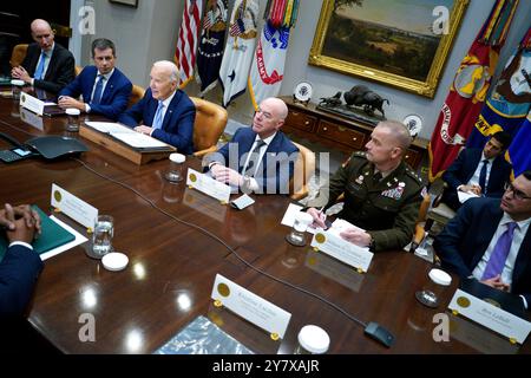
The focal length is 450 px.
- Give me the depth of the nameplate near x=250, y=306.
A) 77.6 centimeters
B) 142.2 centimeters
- B
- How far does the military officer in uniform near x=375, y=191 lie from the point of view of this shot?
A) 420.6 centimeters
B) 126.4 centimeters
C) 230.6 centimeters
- C
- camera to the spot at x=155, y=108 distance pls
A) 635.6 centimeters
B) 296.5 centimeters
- B
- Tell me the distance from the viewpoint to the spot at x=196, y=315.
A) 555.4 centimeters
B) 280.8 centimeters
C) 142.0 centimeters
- C
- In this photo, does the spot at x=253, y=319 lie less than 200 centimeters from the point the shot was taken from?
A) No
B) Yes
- B
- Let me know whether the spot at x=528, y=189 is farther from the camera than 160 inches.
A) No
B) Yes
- A
